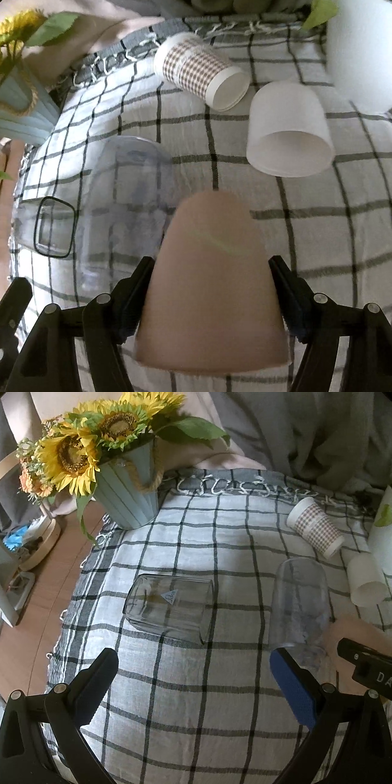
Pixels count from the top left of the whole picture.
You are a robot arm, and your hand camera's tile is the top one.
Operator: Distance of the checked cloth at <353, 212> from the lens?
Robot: Close to 136 mm.
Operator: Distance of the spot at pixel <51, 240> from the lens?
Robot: Close to 218 mm.
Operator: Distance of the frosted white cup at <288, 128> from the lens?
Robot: Close to 109 mm.
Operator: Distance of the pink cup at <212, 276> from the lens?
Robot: Close to 78 mm.
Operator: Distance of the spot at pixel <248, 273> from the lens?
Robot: Close to 81 mm.
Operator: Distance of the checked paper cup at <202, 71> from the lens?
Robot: Close to 161 mm.
